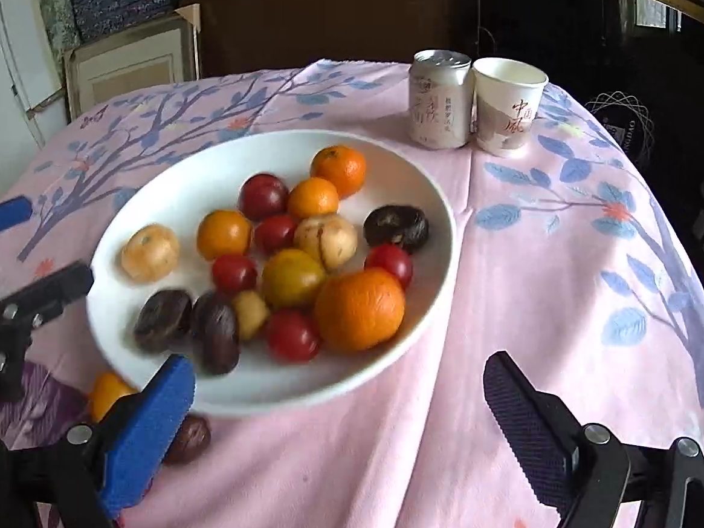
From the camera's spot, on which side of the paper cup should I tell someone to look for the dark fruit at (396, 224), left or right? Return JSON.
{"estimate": "left"}

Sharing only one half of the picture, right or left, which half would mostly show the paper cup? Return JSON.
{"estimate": "right"}

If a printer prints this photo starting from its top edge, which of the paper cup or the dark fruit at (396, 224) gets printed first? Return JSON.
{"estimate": "the paper cup"}

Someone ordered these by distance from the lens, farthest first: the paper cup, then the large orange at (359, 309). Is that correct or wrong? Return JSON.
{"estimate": "correct"}

